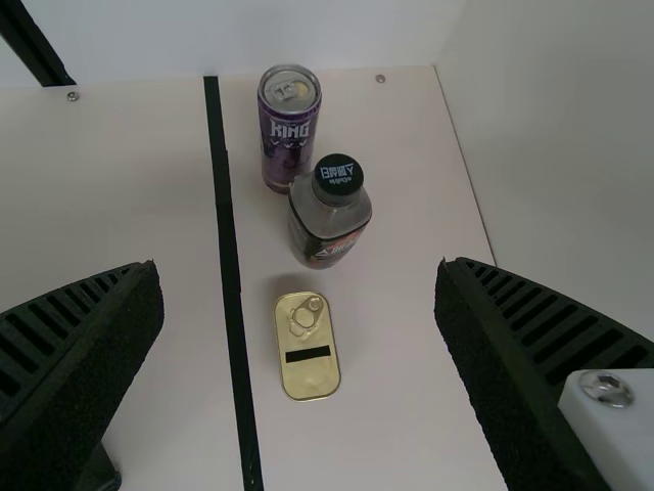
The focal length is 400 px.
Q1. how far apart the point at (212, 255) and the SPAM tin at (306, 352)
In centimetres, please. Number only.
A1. 15.6

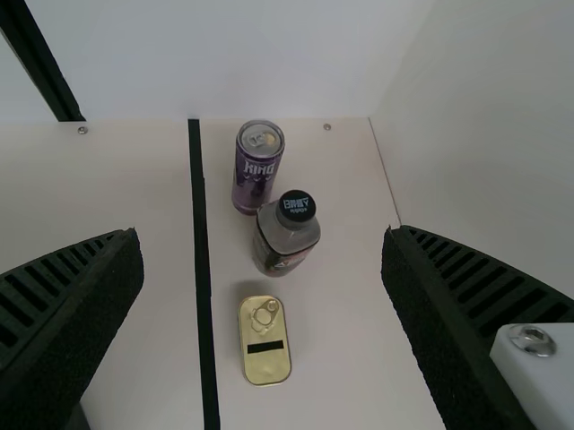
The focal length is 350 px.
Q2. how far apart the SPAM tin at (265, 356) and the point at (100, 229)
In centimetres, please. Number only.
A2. 28.3

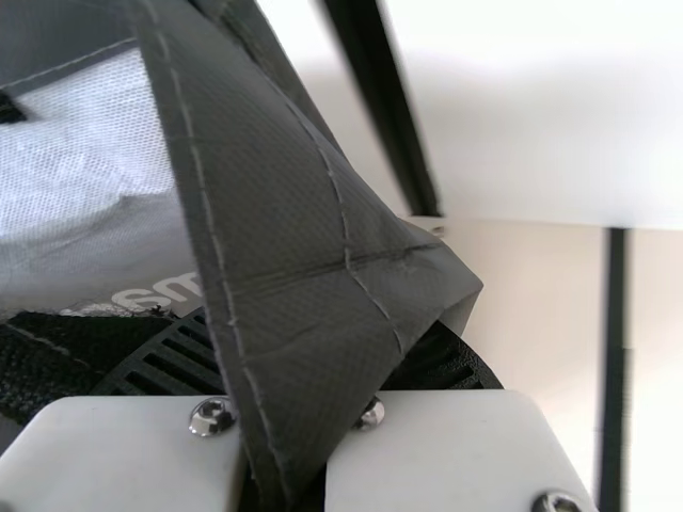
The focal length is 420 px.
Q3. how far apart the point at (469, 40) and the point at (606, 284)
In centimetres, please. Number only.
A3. 26.0

